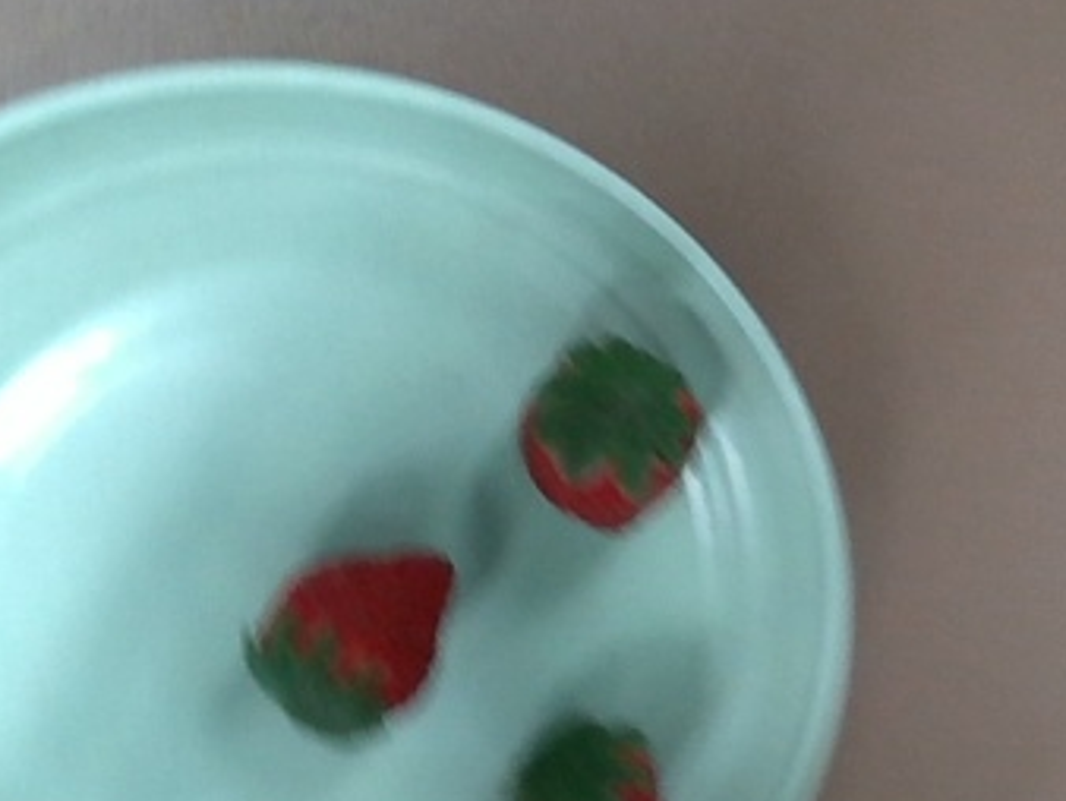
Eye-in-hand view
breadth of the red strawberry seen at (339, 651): 1.1 inches
